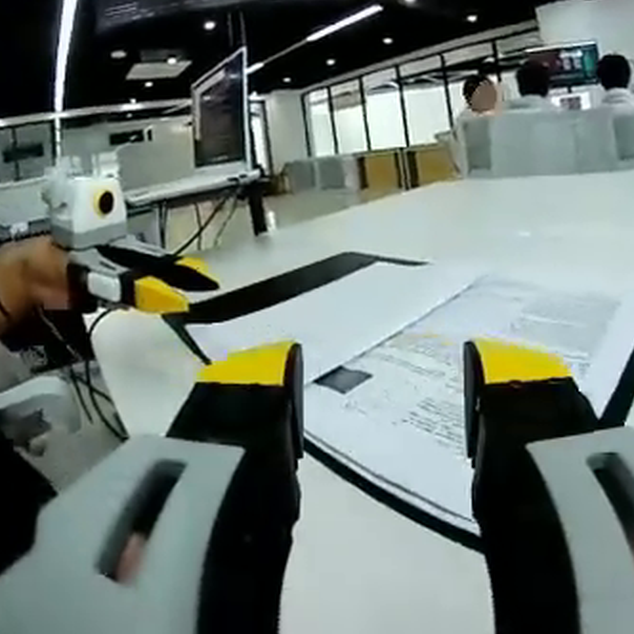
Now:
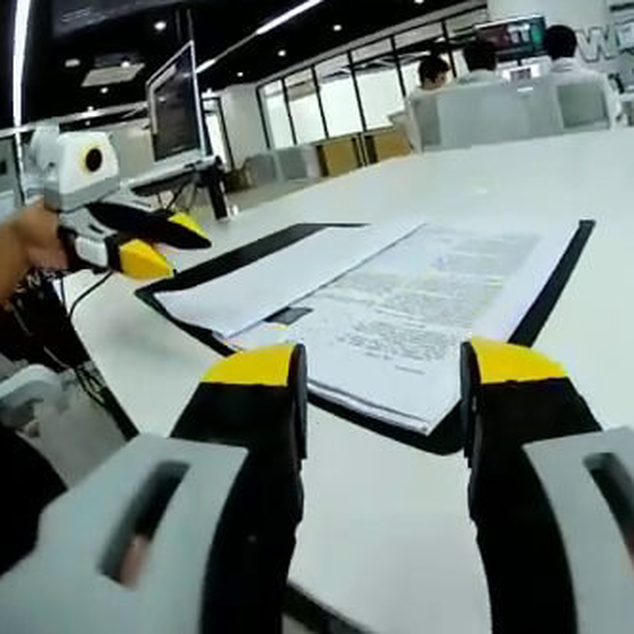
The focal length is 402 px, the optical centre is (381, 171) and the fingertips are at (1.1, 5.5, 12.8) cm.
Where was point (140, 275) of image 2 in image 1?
[154, 309]
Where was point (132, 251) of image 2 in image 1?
[147, 285]
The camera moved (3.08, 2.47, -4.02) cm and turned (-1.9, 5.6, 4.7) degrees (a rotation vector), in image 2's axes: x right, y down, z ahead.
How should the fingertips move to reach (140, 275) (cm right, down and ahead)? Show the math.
Same point in image 1: (154, 309)
Lens distortion: too large to triangulate
Estimated depth ~ 27.0 cm
Right of the camera ~ -19.2 cm
Down from the camera ~ 8.3 cm
From the fingertips = (right, down, depth) - fingertips = (-19.2, 8.3, 27.0) - (1.1, 5.5, 12.8) = (-20.3, 2.8, 14.2) cm
Would closing now pinch that exact spot? no
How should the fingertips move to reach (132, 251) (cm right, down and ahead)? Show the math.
Same point in image 1: (147, 285)
Lens distortion: too large to triangulate
Estimated depth ~ 26.8 cm
Right of the camera ~ -19.6 cm
Down from the camera ~ 6.2 cm
From the fingertips = (right, down, depth) - fingertips = (-19.6, 6.2, 26.8) - (1.1, 5.5, 12.8) = (-20.7, 0.7, 14.0) cm
Would closing now pinch that exact spot? no
